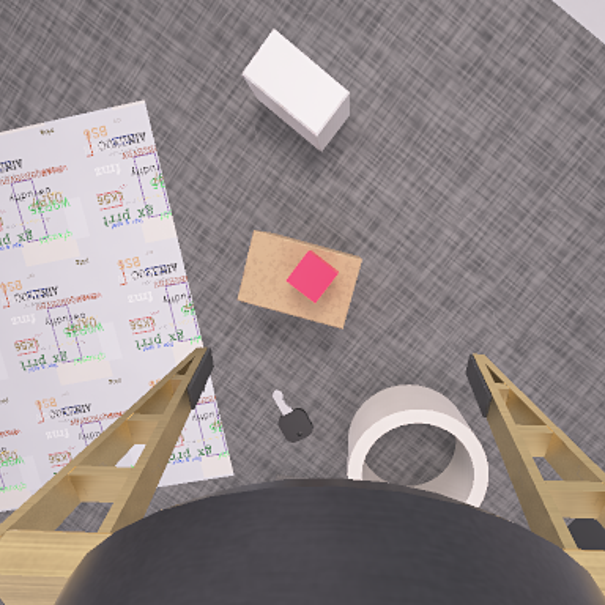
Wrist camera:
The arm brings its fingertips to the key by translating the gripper 3.8 centimeters left, 17.0 centimeters down and 14.5 centimeters forward.
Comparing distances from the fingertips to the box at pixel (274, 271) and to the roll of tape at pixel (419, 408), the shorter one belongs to the box.
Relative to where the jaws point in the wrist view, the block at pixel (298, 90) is 5.9 centimeters up.
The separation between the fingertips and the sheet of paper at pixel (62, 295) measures 29.9 centimeters.
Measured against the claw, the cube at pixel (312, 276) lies left.
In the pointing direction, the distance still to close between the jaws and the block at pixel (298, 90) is 18.9 centimeters.
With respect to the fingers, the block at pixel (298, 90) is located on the left.
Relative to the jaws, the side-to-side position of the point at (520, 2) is 11.9 centimeters right.
